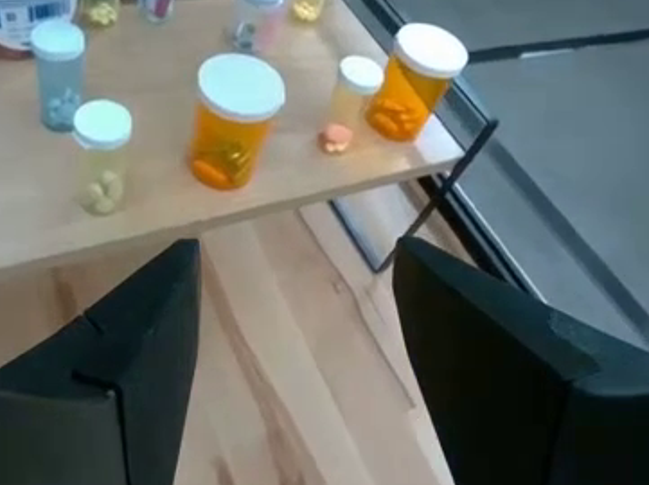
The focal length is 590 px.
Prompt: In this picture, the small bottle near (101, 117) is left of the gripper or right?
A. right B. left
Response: B. left

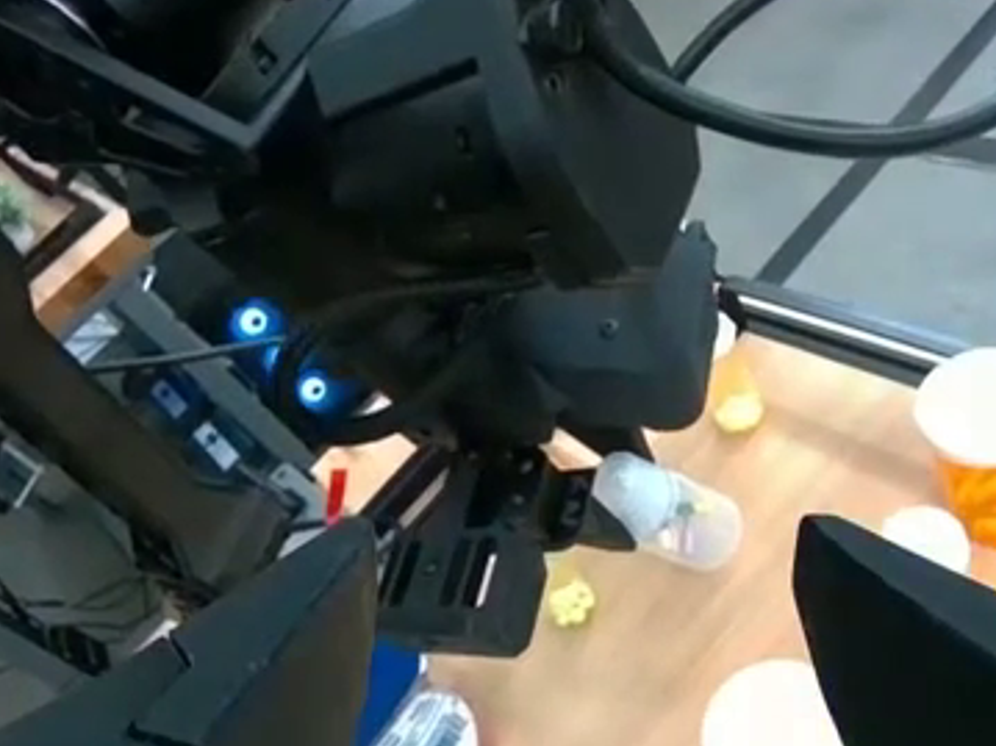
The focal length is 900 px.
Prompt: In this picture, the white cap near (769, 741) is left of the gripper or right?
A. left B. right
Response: B. right

